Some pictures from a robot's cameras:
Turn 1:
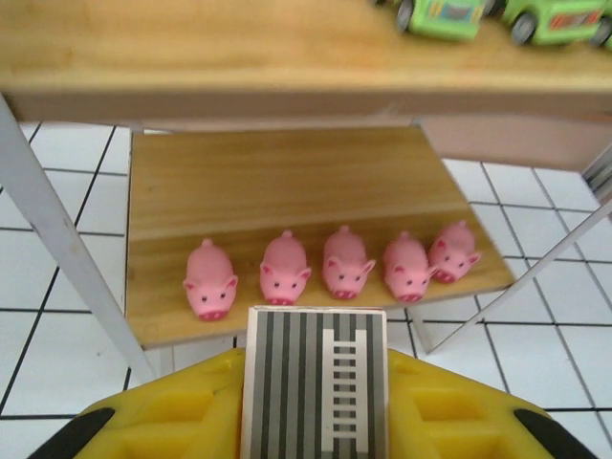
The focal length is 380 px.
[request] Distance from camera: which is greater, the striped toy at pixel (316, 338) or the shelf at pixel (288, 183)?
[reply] shelf
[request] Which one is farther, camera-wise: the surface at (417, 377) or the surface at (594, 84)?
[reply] surface at (594, 84)
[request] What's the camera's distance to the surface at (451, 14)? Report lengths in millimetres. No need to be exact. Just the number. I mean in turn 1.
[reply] 137
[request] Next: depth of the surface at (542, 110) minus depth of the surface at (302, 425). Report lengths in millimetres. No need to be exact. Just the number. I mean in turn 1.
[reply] 78
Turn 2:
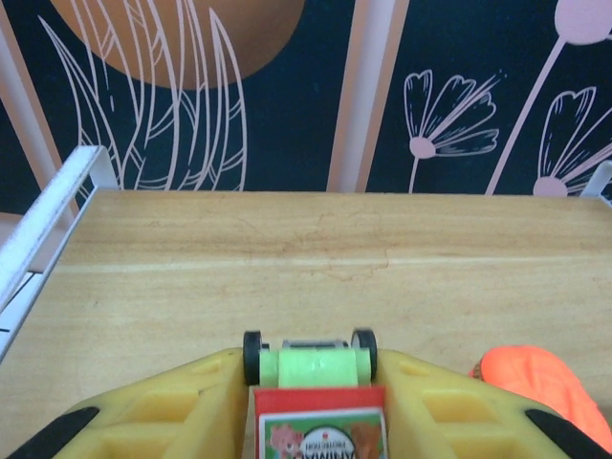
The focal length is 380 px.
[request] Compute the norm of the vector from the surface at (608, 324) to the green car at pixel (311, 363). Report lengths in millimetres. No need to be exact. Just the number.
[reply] 144
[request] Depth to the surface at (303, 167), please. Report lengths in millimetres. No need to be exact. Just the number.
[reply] 410
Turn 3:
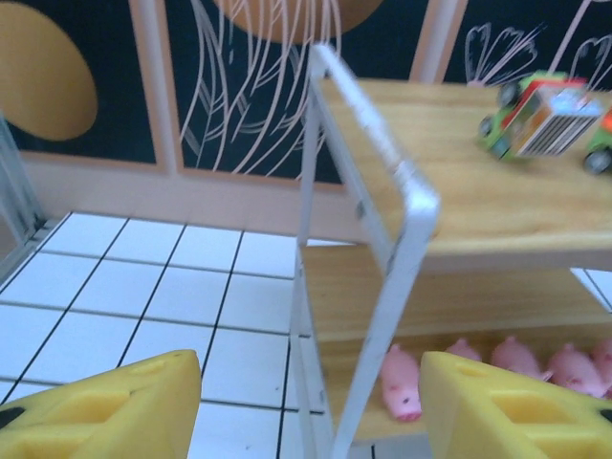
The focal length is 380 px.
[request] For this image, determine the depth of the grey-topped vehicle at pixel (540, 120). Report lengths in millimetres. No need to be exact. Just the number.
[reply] 177
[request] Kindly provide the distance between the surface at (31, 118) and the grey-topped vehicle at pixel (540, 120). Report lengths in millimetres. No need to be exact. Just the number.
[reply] 637
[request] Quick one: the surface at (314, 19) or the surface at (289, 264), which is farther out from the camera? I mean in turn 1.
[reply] surface at (289, 264)
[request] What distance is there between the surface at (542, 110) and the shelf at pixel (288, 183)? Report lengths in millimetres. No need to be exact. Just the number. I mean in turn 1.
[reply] 211
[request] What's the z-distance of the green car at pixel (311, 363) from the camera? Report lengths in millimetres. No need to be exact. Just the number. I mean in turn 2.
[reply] 80
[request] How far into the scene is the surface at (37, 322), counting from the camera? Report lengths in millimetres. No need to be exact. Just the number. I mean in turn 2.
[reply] 131
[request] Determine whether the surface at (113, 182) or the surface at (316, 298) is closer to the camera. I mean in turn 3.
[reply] surface at (316, 298)
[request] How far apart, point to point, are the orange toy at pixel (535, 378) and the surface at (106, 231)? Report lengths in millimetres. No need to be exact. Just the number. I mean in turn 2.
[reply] 168
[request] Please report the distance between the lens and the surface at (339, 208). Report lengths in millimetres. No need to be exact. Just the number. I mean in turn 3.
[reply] 618
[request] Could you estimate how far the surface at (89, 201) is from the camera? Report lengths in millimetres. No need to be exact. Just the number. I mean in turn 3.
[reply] 634
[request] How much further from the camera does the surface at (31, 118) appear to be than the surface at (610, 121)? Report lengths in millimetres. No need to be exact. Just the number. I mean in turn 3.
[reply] 343
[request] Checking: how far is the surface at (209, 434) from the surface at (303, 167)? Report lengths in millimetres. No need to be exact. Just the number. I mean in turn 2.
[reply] 364
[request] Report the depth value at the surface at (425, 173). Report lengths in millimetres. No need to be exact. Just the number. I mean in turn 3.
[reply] 189
